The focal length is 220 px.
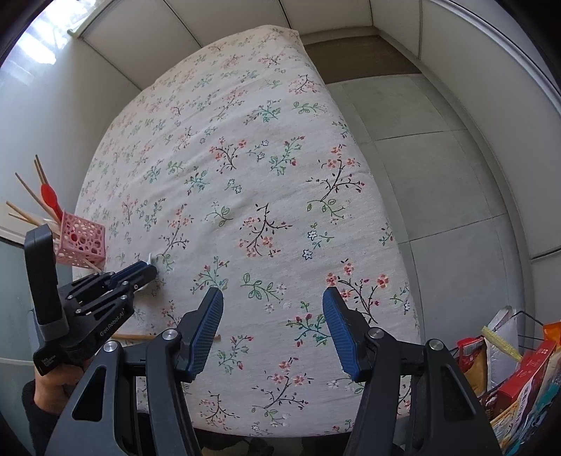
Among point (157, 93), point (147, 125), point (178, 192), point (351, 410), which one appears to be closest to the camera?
point (351, 410)

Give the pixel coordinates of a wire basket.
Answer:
(518,368)

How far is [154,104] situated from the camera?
0.39m

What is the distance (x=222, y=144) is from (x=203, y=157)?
3.2 cm

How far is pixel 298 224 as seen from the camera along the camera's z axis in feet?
0.67

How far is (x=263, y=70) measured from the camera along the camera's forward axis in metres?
0.28

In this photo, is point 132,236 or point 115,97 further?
point 115,97

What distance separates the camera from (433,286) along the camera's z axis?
0.40 m

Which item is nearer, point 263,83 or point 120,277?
point 120,277

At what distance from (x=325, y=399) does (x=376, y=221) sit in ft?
0.57

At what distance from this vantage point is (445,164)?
0.44m

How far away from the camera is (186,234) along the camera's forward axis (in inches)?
9.74

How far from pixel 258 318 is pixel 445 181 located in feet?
1.92

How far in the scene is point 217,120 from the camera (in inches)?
11.15

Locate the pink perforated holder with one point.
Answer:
(82, 241)

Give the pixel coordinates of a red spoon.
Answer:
(48,196)

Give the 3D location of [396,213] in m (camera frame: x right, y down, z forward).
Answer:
(0.302, -0.058, 0.469)

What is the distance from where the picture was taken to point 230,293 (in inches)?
8.28

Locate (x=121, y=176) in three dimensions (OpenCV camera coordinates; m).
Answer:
(-0.316, -0.125, 0.351)

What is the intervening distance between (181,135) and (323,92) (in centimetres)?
23.4
